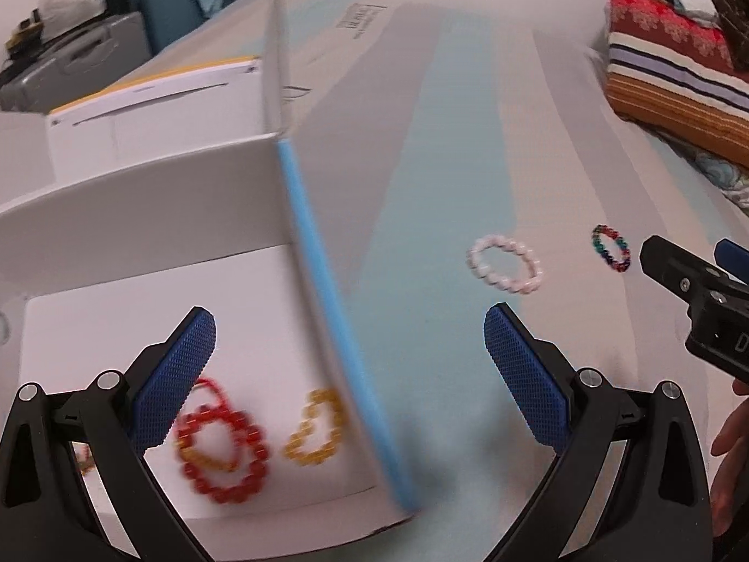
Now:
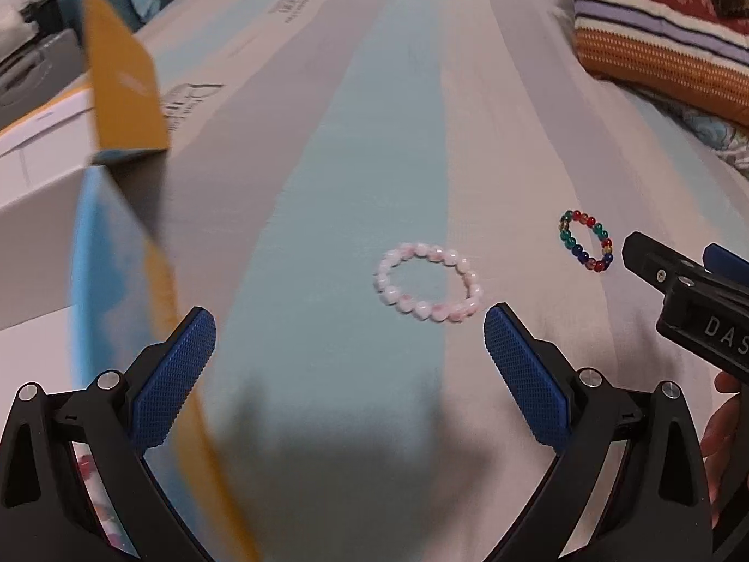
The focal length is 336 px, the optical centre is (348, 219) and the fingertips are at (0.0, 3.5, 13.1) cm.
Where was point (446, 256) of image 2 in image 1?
[517, 247]
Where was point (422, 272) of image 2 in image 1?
[500, 256]
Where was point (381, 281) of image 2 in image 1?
[475, 259]
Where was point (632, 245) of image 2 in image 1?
[650, 249]
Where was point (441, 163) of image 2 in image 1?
[506, 179]
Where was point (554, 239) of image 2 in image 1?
[588, 245]
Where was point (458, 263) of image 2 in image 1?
[525, 253]
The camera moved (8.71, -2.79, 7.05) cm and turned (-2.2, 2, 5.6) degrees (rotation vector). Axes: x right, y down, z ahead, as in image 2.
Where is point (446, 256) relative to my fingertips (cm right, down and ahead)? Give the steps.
Match in image 1: (517, 247)
Lens distortion: too large to triangulate
Estimated depth ≈ 24.5 cm
Right of the camera ≈ 7.4 cm
Down from the camera ≈ 2.8 cm
From the fingertips = (right, down, depth) − fingertips = (7.4, 2.8, 24.5) − (0.0, 3.5, 13.1) = (7.4, -0.7, 11.4) cm
Between the fingers? no
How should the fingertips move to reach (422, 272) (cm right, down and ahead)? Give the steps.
Match in image 1: (500, 256)
Lens distortion: too large to triangulate
Estimated depth ≈ 24.2 cm
Right of the camera ≈ 5.5 cm
Down from the camera ≈ 3.9 cm
From the fingertips = (right, down, depth) − fingertips = (5.5, 3.9, 24.2) − (0.0, 3.5, 13.1) = (5.5, 0.4, 11.1) cm
Between the fingers? no
